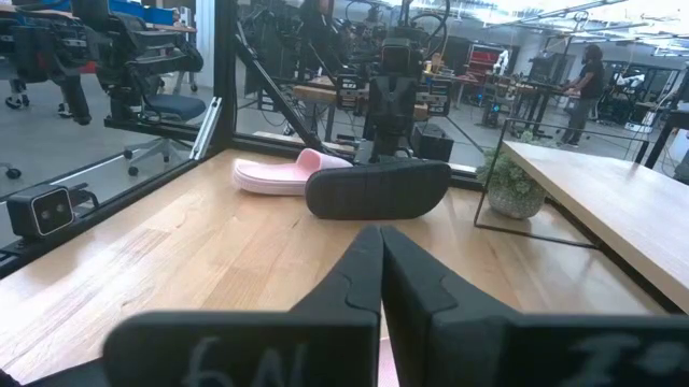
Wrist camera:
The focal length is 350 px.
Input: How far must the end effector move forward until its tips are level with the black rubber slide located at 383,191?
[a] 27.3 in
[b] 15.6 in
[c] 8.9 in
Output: [b] 15.6 in
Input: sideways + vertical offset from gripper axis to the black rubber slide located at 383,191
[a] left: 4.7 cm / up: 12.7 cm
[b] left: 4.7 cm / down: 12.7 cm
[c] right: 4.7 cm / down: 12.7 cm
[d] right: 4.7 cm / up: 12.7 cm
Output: [c] right: 4.7 cm / down: 12.7 cm
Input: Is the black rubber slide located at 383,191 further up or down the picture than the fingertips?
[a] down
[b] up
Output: [b] up
